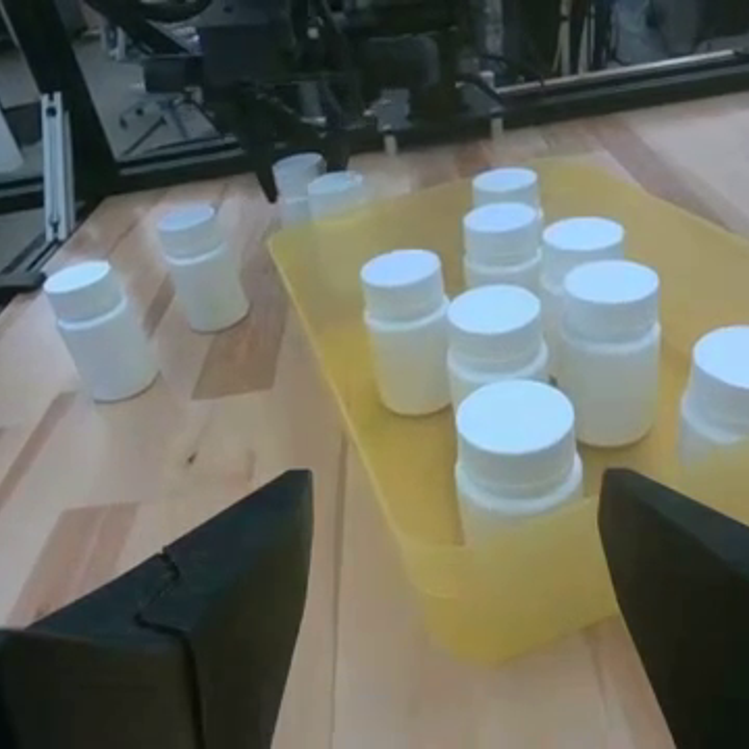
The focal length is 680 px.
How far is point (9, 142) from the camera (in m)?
3.838
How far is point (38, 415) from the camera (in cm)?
38.2
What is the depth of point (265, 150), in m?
0.446
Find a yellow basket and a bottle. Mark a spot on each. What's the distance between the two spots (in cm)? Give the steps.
Yellow basket: pixel (512, 591), depth ≈ 19.4 cm
Bottle: pixel (610, 288), depth ≈ 25.6 cm
Gap across the image ≈ 10.7 cm
Depth gap = 25.6 - 19.4 = 6.2 cm
Distance = √(gap across the image² + depth gap²) = √(10.7² + 6.2²) = 12.4 cm
